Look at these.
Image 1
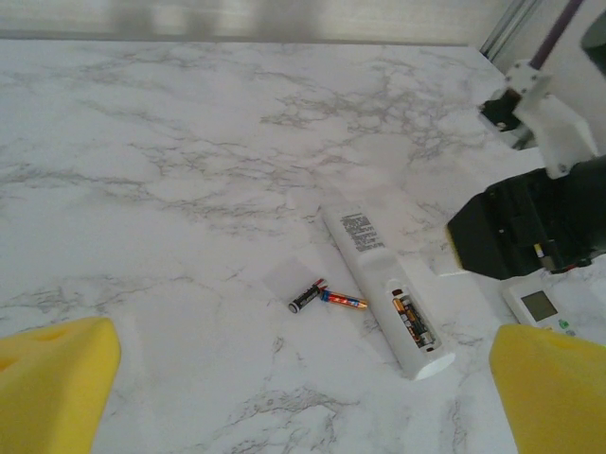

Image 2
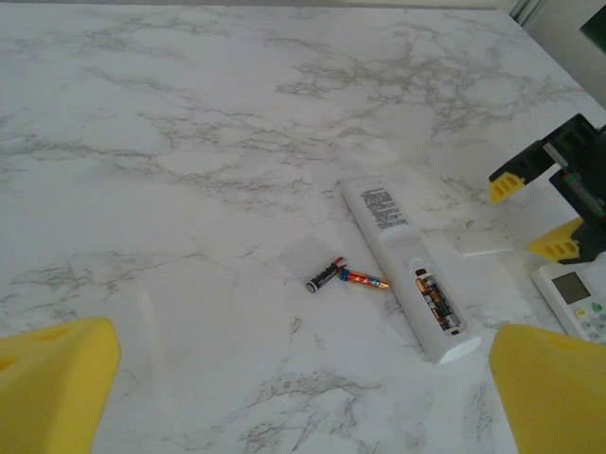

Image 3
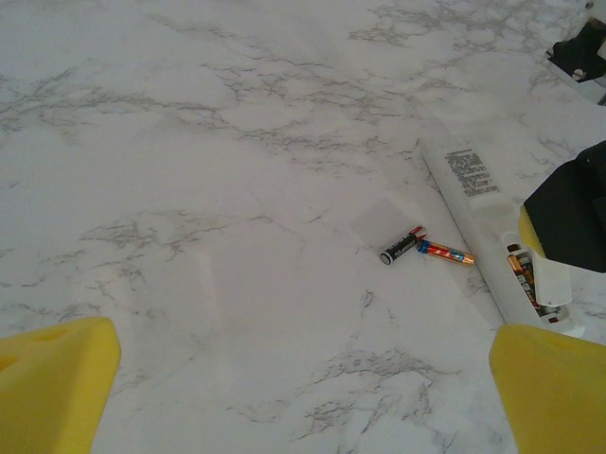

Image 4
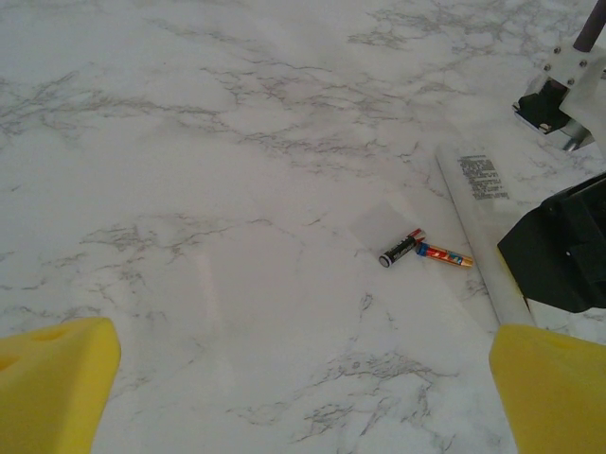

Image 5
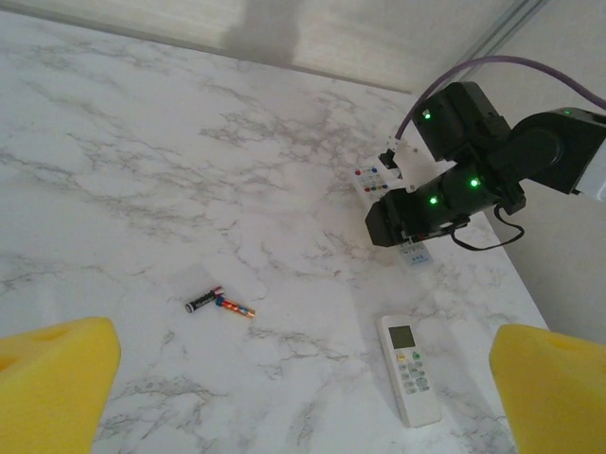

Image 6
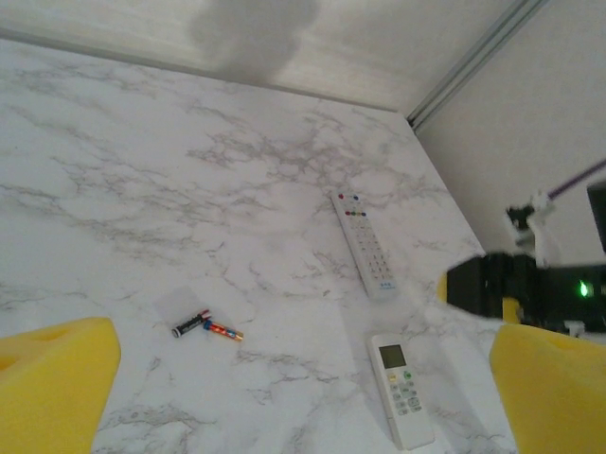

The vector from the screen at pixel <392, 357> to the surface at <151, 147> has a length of forty-one centimetres.
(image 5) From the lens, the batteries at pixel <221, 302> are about thirty-nine centimetres away.
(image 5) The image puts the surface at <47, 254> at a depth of thirty-four centimetres.
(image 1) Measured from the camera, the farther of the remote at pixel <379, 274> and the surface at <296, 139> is the surface at <296, 139>.
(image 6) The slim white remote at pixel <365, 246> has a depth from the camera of fifty-four centimetres.
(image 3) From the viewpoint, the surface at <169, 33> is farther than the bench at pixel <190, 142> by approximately five centimetres.
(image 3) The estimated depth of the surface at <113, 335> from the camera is nine centimetres.
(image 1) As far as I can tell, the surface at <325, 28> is sixty-one centimetres from the camera.
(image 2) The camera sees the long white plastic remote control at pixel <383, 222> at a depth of thirty-four centimetres.
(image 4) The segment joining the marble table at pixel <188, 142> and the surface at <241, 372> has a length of eighteen centimetres.
